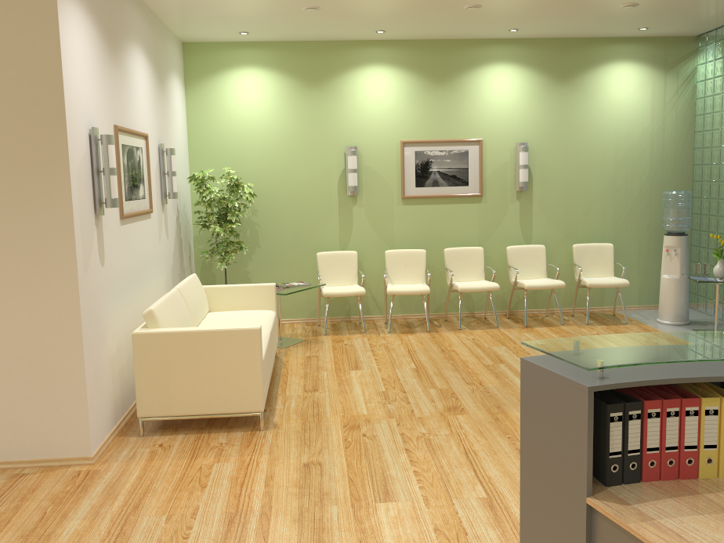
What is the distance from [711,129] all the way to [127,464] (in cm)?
735

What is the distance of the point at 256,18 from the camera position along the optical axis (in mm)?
6908

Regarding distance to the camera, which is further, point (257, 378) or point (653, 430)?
point (257, 378)

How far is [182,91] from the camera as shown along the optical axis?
26.1 feet

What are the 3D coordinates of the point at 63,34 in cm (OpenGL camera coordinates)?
(-177, 141, -410)

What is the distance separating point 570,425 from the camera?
2.30m

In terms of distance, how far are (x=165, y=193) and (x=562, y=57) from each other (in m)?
4.96

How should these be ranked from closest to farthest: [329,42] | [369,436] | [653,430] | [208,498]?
[653,430]
[208,498]
[369,436]
[329,42]

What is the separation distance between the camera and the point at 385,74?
8210 millimetres

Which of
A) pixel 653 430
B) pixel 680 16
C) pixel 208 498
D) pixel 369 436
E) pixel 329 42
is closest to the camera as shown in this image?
pixel 653 430

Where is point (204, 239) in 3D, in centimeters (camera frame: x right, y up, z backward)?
(-188, 39, -831)

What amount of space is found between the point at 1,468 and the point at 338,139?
205 inches

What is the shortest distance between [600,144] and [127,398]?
6241 millimetres

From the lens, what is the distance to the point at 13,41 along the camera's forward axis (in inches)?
159

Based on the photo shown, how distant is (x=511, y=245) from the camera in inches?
338

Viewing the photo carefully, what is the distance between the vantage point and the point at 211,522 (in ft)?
11.8

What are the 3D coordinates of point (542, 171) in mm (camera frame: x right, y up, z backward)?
(2211, 1229, -8498)

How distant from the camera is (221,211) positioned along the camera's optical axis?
25.5 ft

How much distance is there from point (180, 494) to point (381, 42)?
5.92 meters

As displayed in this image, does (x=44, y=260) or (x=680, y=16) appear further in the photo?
(x=680, y=16)

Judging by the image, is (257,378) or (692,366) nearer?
(692,366)

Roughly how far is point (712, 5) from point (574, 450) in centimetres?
625

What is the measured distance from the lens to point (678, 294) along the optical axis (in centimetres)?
783
